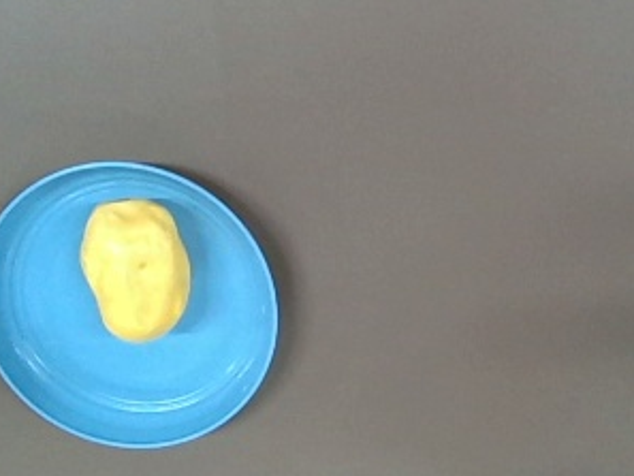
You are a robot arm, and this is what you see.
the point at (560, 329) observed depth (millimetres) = 546
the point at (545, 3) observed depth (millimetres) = 493
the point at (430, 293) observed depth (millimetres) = 550
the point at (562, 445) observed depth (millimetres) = 569
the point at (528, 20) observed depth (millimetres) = 496
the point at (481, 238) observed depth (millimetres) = 536
